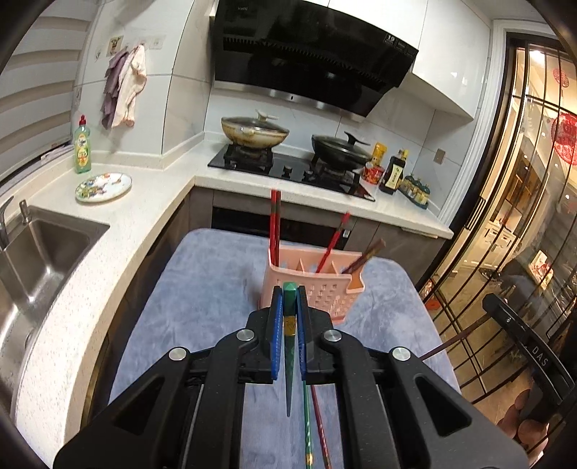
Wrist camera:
**Looking at this photo, what's the depth of the surface at (397, 236)?**
98.9 cm.

**closest to cam between the surface at (226, 75) and the surface at (429, 171)?**
The surface at (226, 75).

**What is the depth value of the surface at (162, 293)?**
39.1 cm.

**Looking at this photo, what's the depth of the surface at (153, 125)?**
61.1 cm.

